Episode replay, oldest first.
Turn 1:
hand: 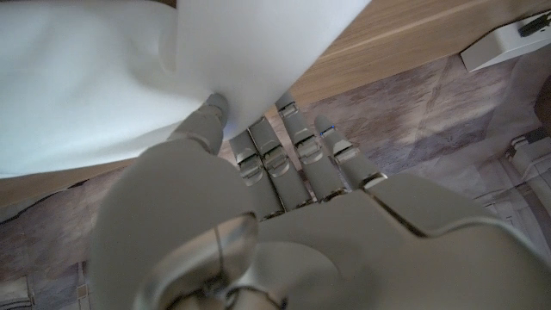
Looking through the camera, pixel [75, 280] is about 446 mm away.
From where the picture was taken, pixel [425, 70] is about 422 mm away.
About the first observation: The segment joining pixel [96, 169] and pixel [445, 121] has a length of 737 mm.
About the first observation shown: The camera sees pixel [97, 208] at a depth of 454 mm.
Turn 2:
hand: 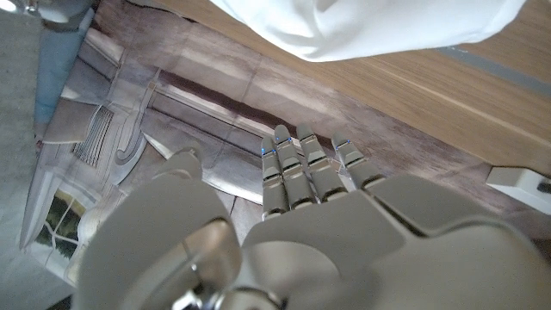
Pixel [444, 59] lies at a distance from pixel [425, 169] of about 301 mm.
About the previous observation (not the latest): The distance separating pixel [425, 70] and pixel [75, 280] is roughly 906 mm.
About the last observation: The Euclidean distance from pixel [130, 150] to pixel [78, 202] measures 253 mm.
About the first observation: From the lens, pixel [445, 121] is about 390 mm away.
